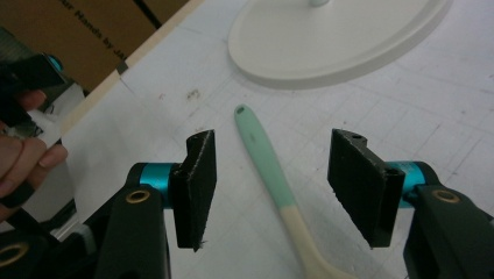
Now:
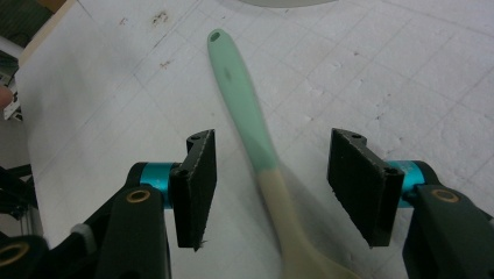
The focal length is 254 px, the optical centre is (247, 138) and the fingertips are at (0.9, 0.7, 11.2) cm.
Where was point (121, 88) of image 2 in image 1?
[162, 149]
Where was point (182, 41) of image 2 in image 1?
[212, 112]
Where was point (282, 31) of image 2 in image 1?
[290, 107]
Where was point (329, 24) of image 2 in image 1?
[324, 102]
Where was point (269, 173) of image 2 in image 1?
[288, 208]
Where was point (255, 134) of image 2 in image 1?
[276, 181]
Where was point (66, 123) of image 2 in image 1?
[112, 178]
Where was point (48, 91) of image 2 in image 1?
[93, 152]
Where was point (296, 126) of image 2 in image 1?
[306, 174]
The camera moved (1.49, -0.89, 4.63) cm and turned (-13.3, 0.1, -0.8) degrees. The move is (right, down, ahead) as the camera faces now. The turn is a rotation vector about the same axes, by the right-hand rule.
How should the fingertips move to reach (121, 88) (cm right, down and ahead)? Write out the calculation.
Same point in image 1: (162, 149)
Lens distortion: small
Corrected for the turn = (162, 149) rotated by (13.3, -0.1, 0.8) degrees = (160, 88)
Shift in x = 160 - 121 = 39 px
Pixels from centre = 160 - 247 = -87 px
Depth = (focal length × move right - pixels from centre × move ahead) / shift = (254 × 1.49 - (-87) × 4.63) / 39 = (378.46 - (-402.81)) / 39 = 781.27 / 39 = 20.0 cm
Right of the camera = (x - centre x) × depth / focal length = (121 - 247) × 20.0 / 254 = -9.9 cm
Down from the camera = (y - centre y) × depth / focal length = (88 - 138) × 20.0 / 254 = -3.9 cm
From the fingertips = (right, down, depth) - fingertips = (-9.9, -3.9, 20.0) - (0.9, 0.7, 11.2) = (-10.8, -4.6, 8.8) cm
Between the fingers? no
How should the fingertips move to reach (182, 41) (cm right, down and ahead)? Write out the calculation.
Same point in image 1: (212, 112)
Lens distortion: small
Corrected for the turn = (212, 112) rotated by (13.3, -0.1, 0.8) degrees = (210, 49)
Shift in x = 210 - 182 = 28 px
Pixels from centre = 210 - 247 = -37 px
Depth = (focal length × move right - pixels from centre × move ahead) / shift = (254 × 1.49 - (-37) × 4.63) / 28 = (378.46 - (-171.31)) / 28 = 549.77 / 28 = 19.6 cm
Right of the camera = (x - centre x) × depth / focal length = (182 - 247) × 19.6 / 254 = -5.0 cm
Down from the camera = (y - centre y) × depth / focal length = (41 - 138) × 19.6 / 254 = -7.5 cm
From the fingertips = (right, down, depth) - fingertips = (-5.0, -7.5, 19.6) - (0.9, 0.7, 11.2) = (-5.9, -8.2, 8.4) cm
Between the fingers? no
